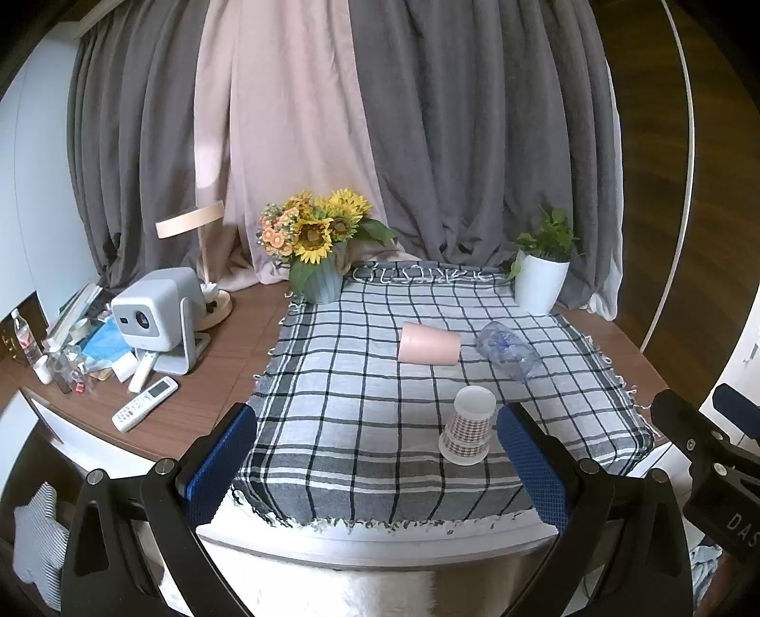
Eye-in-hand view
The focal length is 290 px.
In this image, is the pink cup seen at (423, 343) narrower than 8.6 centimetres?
yes
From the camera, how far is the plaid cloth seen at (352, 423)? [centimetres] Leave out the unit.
41.6
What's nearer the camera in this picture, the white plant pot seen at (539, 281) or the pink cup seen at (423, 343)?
pink cup
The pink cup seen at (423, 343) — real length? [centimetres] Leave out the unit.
10.5
